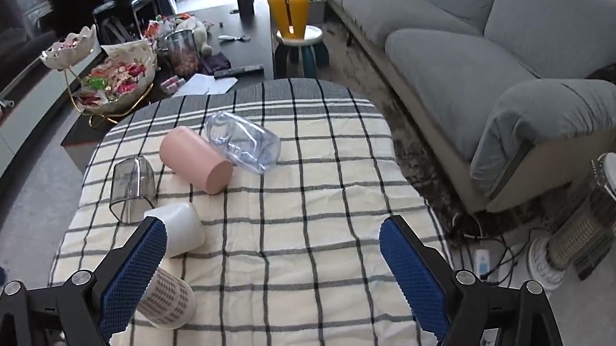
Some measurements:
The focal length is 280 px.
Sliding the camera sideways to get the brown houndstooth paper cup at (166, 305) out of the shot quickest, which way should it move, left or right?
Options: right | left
right
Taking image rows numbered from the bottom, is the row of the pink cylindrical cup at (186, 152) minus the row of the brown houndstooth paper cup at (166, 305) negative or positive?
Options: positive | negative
positive
